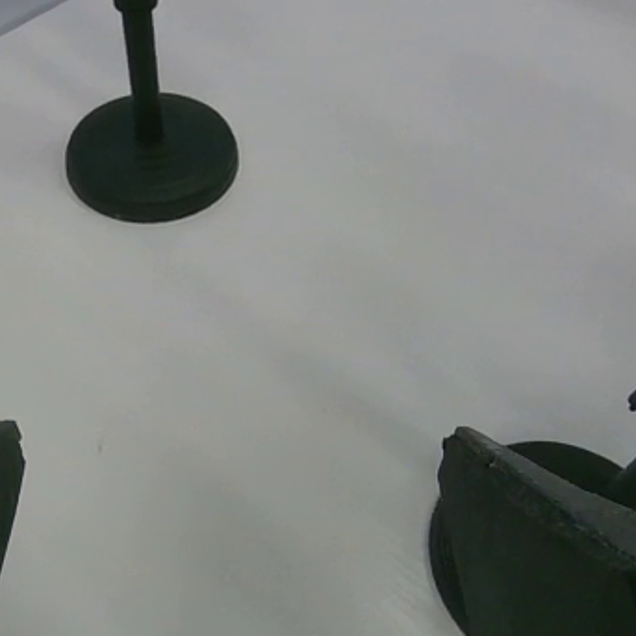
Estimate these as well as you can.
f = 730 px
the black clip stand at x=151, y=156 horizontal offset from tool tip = Left: 0.047m.
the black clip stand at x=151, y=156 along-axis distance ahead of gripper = 0.300m.
